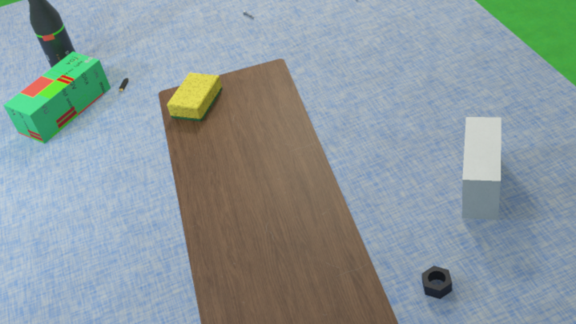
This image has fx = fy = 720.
the nut at (x=437, y=289) distance from lens	0.99 meters
depth to the box at (x=58, y=97)	1.40 meters
sensor-to-bottle at (x=46, y=22) distance	1.45 meters
measured distance the box at (x=58, y=97) to the bottle at (x=46, y=22)	0.17 meters
deeper of the surface at (x=488, y=196) and the sponge at (x=195, y=97)	The sponge at (x=195, y=97)
the surface at (x=493, y=179) range from camera	1.04 meters
